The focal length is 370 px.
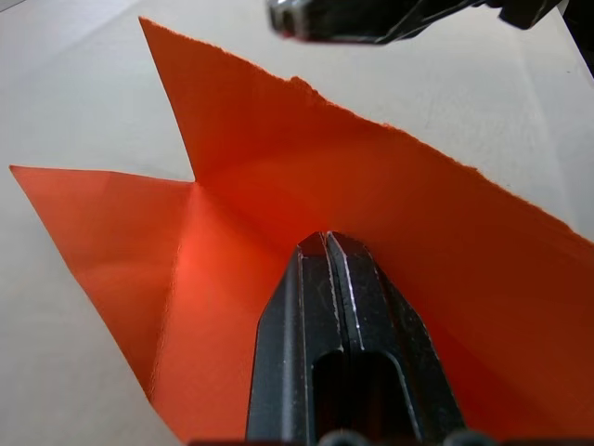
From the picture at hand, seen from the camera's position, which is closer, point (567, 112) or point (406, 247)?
point (406, 247)

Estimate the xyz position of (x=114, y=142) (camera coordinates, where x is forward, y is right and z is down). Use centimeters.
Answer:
(16.9, -8.5, -3.7)

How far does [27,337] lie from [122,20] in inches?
8.62

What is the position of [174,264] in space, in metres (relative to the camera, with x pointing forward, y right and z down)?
(0.117, -0.040, 0.013)

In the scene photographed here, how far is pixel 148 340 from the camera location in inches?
3.92

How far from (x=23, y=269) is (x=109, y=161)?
58 millimetres

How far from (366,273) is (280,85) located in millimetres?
50

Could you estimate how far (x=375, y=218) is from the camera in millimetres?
87

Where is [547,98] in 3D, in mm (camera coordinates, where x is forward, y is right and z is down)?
(235, 163, -80)

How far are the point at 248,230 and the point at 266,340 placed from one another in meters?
0.067

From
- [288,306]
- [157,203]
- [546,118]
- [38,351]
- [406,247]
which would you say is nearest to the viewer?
[288,306]

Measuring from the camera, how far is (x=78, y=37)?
225 millimetres

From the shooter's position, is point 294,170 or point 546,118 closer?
point 294,170

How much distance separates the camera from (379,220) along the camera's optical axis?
0.287 ft

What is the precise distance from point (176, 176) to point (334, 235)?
9.9 cm

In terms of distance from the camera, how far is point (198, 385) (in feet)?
0.299

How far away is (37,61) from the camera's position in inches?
8.09

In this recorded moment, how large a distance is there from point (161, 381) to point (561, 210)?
7.23 inches

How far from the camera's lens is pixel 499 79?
24.9 centimetres

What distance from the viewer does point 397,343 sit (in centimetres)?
5.9

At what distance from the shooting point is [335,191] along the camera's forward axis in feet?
0.301

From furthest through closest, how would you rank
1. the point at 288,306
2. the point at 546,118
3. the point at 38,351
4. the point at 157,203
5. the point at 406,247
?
the point at 546,118 → the point at 157,203 → the point at 38,351 → the point at 406,247 → the point at 288,306
